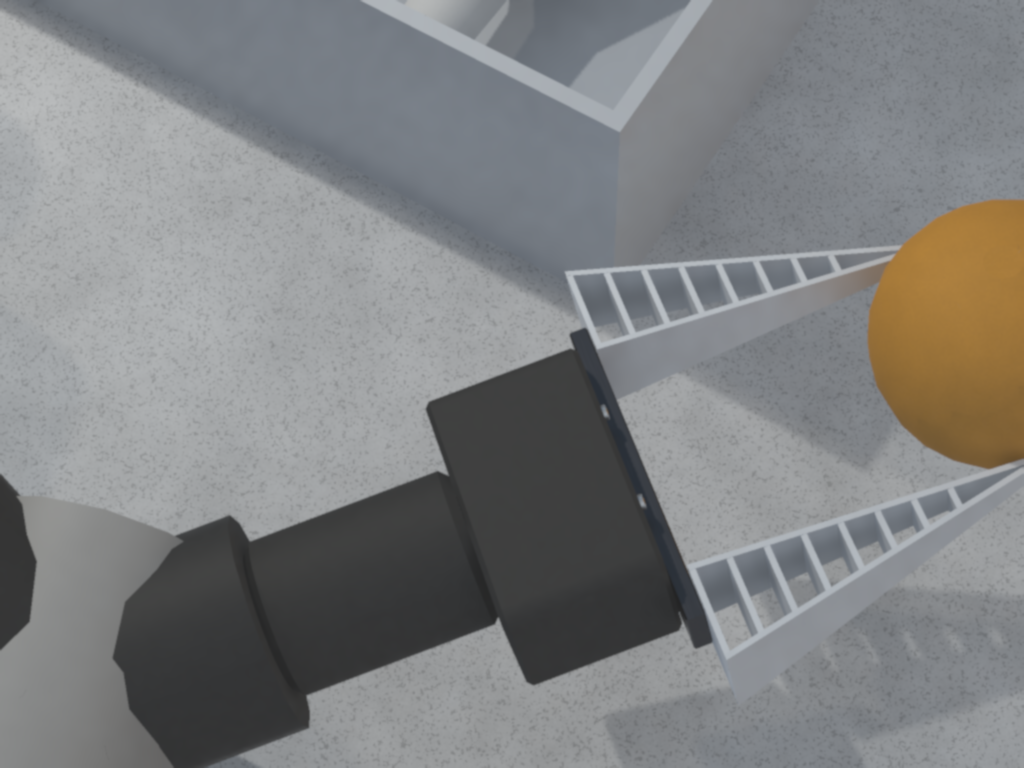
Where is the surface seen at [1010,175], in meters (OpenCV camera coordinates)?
(0.192, -0.080, 0.849)

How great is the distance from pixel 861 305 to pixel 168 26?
0.931 ft

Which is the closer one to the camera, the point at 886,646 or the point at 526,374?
the point at 526,374

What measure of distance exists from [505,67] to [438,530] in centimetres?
17.1

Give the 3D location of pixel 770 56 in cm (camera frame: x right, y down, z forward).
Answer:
(10.0, -12.7, 85.8)

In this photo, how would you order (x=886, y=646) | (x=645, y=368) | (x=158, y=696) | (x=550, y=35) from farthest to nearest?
(x=550, y=35), (x=886, y=646), (x=645, y=368), (x=158, y=696)

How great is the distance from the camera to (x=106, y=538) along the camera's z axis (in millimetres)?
647

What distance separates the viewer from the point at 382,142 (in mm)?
823

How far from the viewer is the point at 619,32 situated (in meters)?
0.878

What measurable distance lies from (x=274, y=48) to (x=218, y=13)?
0.025 m

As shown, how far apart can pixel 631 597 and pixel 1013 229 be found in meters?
0.155

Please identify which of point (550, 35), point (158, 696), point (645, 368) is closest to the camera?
point (158, 696)

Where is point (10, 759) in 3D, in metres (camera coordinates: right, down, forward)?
(-0.140, 0.105, 0.617)

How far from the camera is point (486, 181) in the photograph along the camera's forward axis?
0.801 metres

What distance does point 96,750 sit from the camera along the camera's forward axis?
0.626 metres

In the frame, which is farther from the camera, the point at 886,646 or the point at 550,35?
the point at 550,35

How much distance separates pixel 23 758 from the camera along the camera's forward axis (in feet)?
2.025

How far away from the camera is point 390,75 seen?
0.776 meters

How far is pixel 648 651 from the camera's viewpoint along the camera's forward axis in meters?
0.766

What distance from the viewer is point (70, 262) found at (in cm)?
84.0

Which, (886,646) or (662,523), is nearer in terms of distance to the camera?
(662,523)

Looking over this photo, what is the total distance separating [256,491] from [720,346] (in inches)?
7.54

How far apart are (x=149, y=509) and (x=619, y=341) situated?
206 mm
